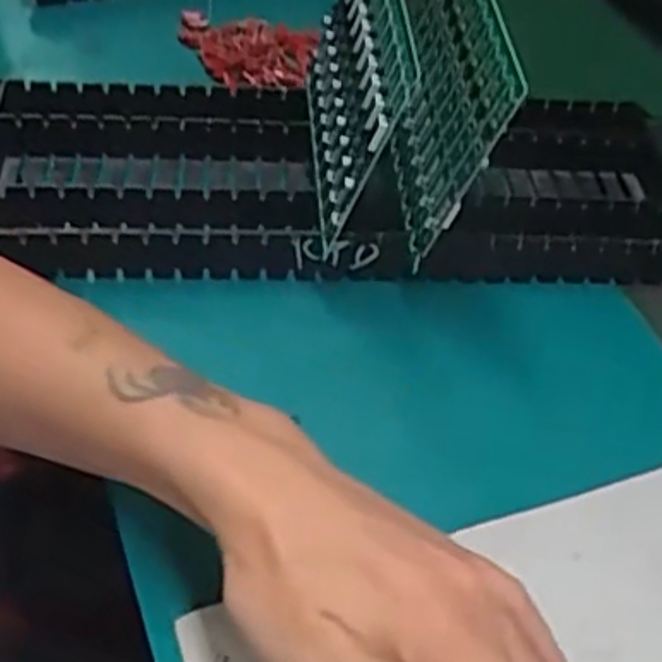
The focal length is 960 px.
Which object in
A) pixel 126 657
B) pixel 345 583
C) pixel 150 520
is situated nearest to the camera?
pixel 345 583

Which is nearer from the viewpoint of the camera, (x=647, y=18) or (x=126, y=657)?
(x=647, y=18)

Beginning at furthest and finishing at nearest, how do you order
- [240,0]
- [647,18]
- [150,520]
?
1. [647,18]
2. [240,0]
3. [150,520]

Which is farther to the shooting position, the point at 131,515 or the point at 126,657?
the point at 126,657

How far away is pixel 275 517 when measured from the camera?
338 millimetres

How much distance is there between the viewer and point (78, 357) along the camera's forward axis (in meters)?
0.38

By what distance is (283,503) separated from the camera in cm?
34.1

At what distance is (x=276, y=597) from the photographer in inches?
12.78

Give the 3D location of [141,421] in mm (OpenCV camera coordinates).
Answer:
(-71, 34, 365)

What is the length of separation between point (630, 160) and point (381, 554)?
1.192 ft

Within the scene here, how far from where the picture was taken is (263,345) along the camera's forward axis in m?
0.51

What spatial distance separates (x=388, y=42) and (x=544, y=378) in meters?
0.18

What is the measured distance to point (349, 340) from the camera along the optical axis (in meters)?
0.51

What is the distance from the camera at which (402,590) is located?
12.88 inches

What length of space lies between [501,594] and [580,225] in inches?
9.64

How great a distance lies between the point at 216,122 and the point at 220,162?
0.077 feet

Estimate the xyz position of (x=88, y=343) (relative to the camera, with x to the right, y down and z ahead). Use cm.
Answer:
(-9.8, 0.5, 39.0)

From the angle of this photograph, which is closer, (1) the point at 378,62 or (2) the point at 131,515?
(2) the point at 131,515

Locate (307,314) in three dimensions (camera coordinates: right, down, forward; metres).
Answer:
(-0.012, -0.009, 0.515)

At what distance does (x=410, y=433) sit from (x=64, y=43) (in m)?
0.35

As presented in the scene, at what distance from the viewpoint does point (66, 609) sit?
109.0cm

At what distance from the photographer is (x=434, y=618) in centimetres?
32.6

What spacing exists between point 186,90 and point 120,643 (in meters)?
0.73
